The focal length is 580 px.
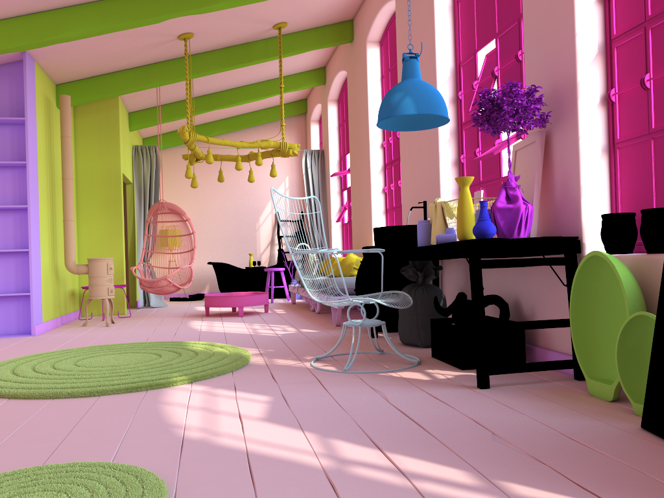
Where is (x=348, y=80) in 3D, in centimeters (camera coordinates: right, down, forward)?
(25, -262, 857)

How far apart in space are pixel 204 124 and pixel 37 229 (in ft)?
19.2

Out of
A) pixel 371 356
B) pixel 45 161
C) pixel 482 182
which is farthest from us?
pixel 45 161

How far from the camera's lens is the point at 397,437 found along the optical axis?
92.1 inches

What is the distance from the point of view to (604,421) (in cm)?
247

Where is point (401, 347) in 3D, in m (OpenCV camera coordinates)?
(0.56, 0.74, 4.61)

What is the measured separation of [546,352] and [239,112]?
9324 millimetres

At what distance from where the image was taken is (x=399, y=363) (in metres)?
3.93

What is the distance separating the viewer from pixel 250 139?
12084 mm

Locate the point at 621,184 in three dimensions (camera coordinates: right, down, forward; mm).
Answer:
(1654, -407, 3286)

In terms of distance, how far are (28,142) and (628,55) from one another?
5746 mm

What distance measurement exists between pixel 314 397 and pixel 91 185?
654cm

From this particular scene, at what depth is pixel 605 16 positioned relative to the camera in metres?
3.34

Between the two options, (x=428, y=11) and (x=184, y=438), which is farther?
(x=428, y=11)

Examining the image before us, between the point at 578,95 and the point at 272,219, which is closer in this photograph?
the point at 578,95

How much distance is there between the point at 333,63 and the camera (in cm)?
953

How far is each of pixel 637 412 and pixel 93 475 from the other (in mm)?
2226

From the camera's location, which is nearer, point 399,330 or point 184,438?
point 184,438

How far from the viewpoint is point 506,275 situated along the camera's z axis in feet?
13.7

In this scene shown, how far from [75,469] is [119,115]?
7.39 meters

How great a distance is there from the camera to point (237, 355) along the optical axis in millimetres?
4145

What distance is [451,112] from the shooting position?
5347 millimetres

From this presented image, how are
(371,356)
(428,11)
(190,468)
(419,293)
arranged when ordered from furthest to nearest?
(428,11)
(419,293)
(371,356)
(190,468)
